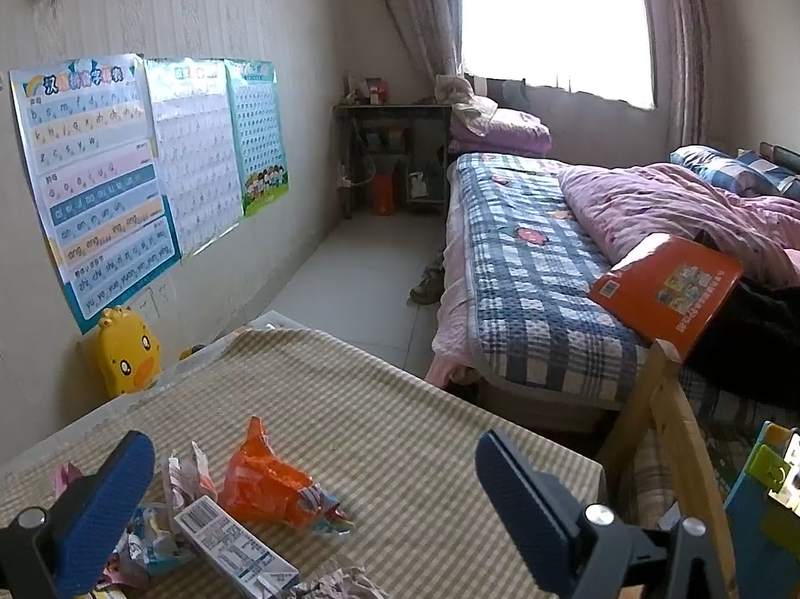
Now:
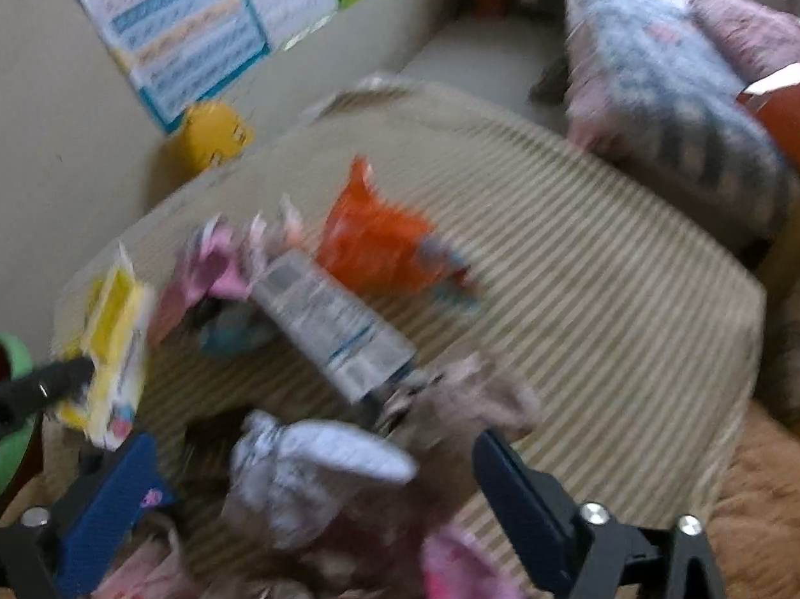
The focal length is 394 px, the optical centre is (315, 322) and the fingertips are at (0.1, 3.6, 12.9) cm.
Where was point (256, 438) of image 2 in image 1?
out of view
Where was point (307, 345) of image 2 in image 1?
[222, 566]
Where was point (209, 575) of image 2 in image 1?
out of view
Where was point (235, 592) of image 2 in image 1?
out of view
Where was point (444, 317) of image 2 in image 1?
[323, 538]
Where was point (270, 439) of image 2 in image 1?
out of view
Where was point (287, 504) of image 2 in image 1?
out of view
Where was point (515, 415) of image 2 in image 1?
out of view
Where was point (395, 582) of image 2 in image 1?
out of view
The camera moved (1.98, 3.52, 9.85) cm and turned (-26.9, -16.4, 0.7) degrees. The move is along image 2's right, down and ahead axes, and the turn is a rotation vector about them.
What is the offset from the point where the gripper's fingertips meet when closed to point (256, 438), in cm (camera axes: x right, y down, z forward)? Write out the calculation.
Same point in image 1: out of view, so can't triangulate
Depth ≈ 17.3 cm
Right of the camera ≈ -2.7 cm
Down from the camera ≈ 5.3 cm
From the fingertips = (right, down, depth) − fingertips = (-2.7, 5.3, 17.3) − (0.1, 3.6, 12.9) = (-2.8, 1.7, 4.4) cm
Would closing now pinch that exact spot? no
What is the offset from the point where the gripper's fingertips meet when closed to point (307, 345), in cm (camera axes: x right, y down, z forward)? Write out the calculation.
Same point in image 1: (222, 566)
Lens distortion: too large to triangulate
Depth ≈ 20.5 cm
Right of the camera = (x − centre x) × depth / focal length = (307 − 315) × 20.5 / 394 = -0.4 cm
Down from the camera = (y − centre y) × depth / focal length = (345 − 322) × 20.5 / 394 = 1.2 cm
From the fingertips = (right, down, depth) − fingertips = (-0.4, 1.2, 20.5) − (0.1, 3.6, 12.9) = (-0.5, -2.4, 7.6) cm
Would closing now pinch that exact spot? no
